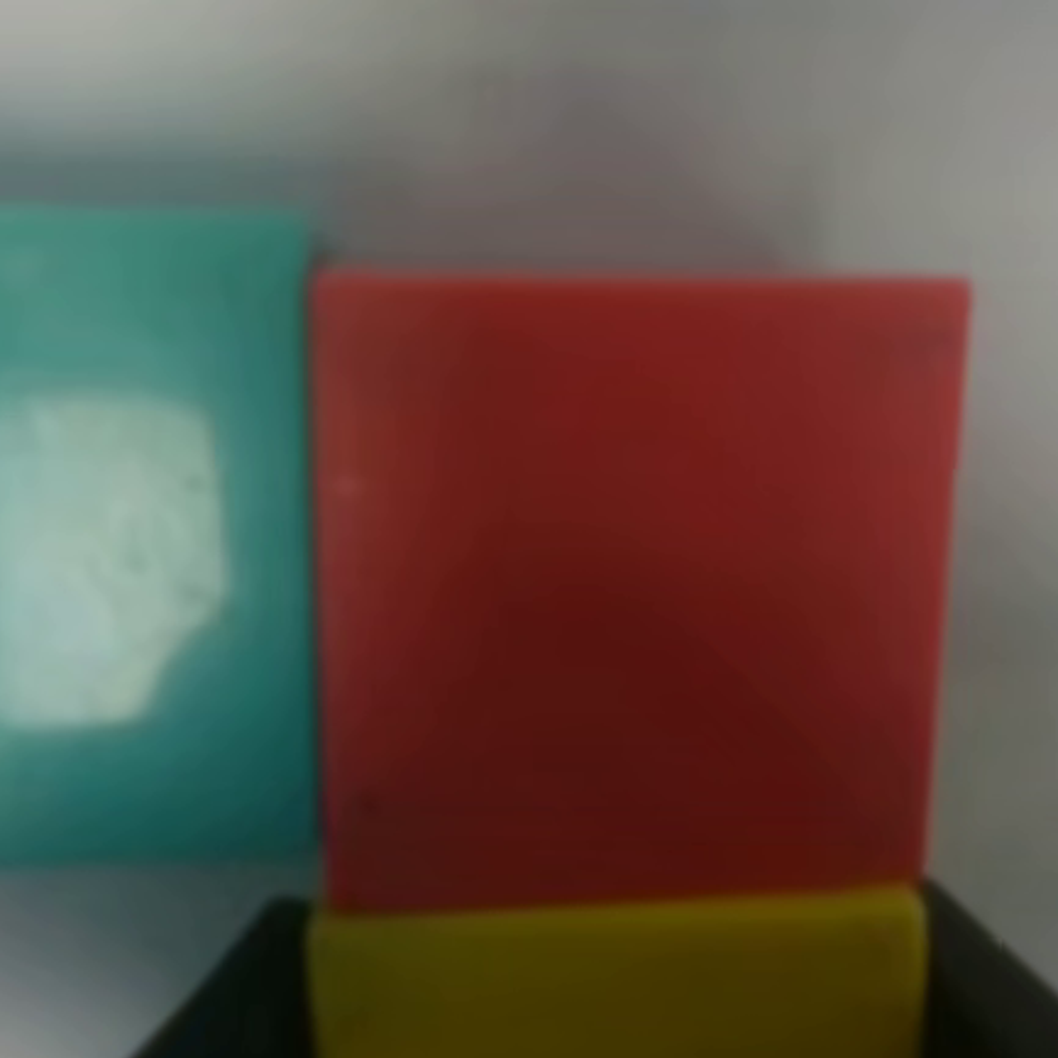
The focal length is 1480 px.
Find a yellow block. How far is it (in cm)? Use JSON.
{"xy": [619, 1029], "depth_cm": 10.5}
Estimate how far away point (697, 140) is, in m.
0.12
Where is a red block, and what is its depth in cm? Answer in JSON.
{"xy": [631, 590], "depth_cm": 10.0}
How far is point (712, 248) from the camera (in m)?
0.12
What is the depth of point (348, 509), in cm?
9.7
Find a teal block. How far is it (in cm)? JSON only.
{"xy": [23, 636], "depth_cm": 9.9}
